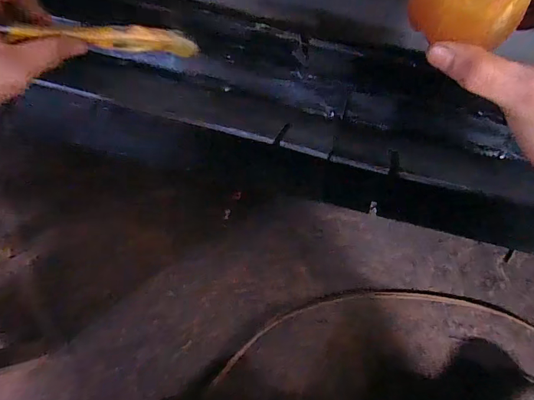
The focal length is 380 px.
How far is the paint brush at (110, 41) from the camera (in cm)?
30.4
